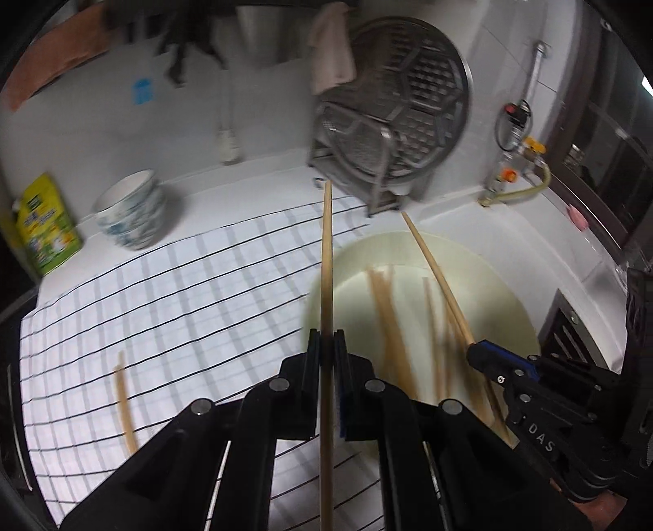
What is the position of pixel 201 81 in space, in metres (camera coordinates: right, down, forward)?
(-0.208, -0.320, 0.286)

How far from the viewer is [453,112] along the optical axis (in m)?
0.250

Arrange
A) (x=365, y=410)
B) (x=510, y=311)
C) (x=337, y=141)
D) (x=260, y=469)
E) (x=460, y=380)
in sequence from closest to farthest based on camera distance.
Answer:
(x=260, y=469) → (x=365, y=410) → (x=460, y=380) → (x=510, y=311) → (x=337, y=141)

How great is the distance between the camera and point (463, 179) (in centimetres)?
47.2

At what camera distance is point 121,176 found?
1.030 ft

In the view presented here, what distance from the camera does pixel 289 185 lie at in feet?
1.578

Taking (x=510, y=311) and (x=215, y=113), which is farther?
(x=215, y=113)

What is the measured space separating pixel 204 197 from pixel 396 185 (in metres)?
0.352

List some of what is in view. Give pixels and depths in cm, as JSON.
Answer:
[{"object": "round steamer tray", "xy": [392, 114], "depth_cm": 32.8}, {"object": "cream plate", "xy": [518, 309], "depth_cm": 25.6}]

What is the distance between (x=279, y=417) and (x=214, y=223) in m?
0.381

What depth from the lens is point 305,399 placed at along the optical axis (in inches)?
3.03

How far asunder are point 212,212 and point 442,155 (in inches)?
15.09

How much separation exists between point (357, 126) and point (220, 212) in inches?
11.27

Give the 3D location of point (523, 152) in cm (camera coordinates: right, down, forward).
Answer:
(46.3, -28.3, 39.5)

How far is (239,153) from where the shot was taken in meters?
0.437

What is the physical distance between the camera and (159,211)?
31.7 centimetres

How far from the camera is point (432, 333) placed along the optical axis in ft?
0.912

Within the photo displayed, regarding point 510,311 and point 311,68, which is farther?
point 311,68
